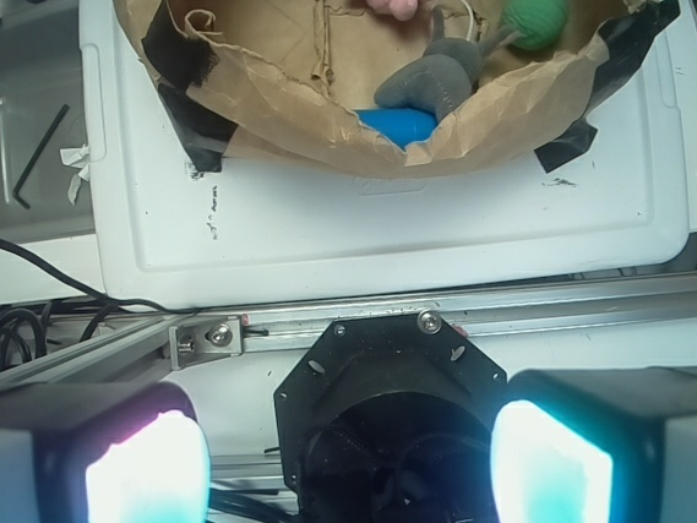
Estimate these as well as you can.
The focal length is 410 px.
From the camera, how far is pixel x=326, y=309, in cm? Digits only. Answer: 28.6
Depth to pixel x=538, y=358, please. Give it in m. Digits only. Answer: 0.286
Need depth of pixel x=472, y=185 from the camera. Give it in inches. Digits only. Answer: 11.2
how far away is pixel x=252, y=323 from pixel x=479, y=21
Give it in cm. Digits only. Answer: 26.8
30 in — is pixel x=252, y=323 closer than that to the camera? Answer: yes
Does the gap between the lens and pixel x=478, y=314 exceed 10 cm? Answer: yes
